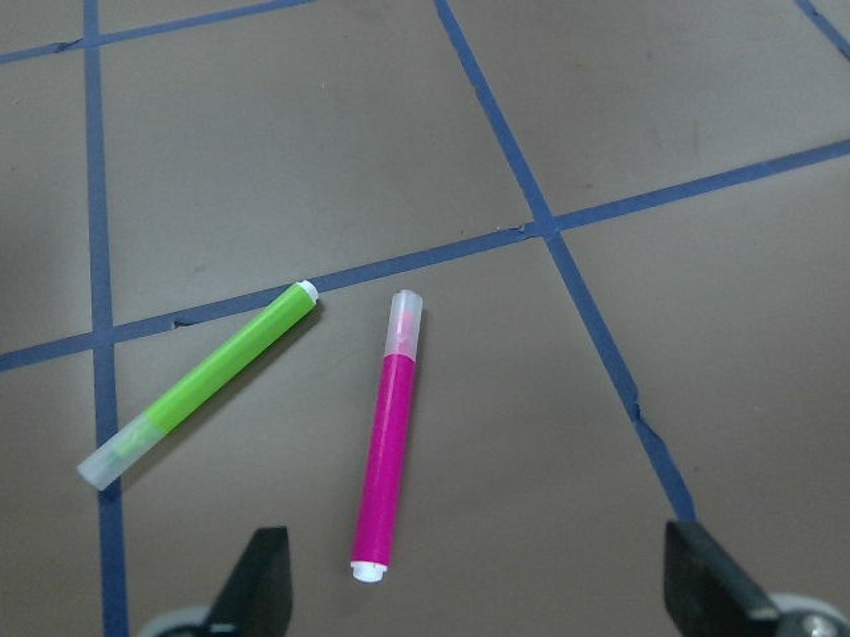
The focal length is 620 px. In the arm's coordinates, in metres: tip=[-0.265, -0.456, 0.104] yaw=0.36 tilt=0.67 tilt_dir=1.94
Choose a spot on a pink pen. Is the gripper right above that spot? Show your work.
Pink pen: pixel (385, 438)
Spot straight below the gripper: (461, 599)
Gap right in the picture ≈ -0.031 m
Gap up in the picture ≈ 0.064 m
Picture right, in the arm's axes = (cos(yaw), sin(yaw)) = (cos(0.36), sin(0.36)) = (0.936, 0.352)
Picture up, in the arm's axes = (-sin(yaw), cos(yaw)) = (-0.352, 0.936)
Move = gap right × picture right + gap up × picture up = -0.031 × (0.936, 0.352) + 0.064 × (-0.352, 0.936) = (-0.052, 0.049) m
Goal = tip + move = (-0.265, -0.456) + (-0.052, 0.049) = (-0.317, -0.407) m
Length of the move = √((-0.052)² + 0.049²) = 0.071 m
Lined up (within 0.02 m)? 0.071 ≥ 0.02, so no
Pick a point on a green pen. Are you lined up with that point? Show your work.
Green pen: pixel (198, 385)
Spot straight below the gripper: (461, 599)
Gap right in the picture ≈ -0.119 m
Gap up in the picture ≈ 0.090 m
Picture right, in the arm's axes = (cos(yaw), sin(yaw)) = (cos(0.36), sin(0.36)) = (0.936, 0.352)
Picture up, in the arm's axes = (-sin(yaw), cos(yaw)) = (-0.352, 0.936)
Move = gap right × picture right + gap up × picture up = -0.119 × (0.936, 0.352) + 0.090 × (-0.352, 0.936) = (-0.143, 0.042) m
Goal = tip + move = (-0.265, -0.456) + (-0.143, 0.042) = (-0.408, -0.414) m
Length of the move = √((-0.143)² + 0.042²) = 0.149 m
Lined up (within 0.02 m)? 0.149 ≥ 0.02, so no
